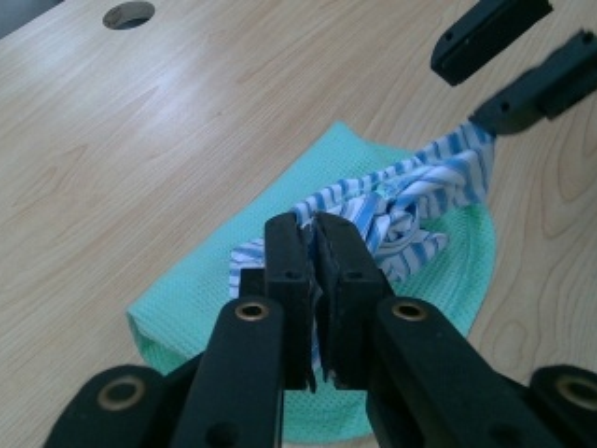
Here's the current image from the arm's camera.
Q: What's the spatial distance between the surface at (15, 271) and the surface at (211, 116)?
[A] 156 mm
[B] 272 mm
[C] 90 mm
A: [A]
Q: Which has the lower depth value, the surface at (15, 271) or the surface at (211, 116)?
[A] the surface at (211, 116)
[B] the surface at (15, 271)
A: [B]
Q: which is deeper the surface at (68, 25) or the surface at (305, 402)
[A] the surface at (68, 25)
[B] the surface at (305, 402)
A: [A]
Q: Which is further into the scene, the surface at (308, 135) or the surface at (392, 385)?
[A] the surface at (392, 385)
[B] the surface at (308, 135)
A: [B]
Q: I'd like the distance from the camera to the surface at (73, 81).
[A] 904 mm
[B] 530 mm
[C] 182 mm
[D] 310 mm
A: [D]
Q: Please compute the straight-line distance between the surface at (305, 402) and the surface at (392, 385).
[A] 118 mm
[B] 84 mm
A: [A]
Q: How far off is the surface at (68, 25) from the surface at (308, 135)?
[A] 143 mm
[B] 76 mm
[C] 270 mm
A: [C]
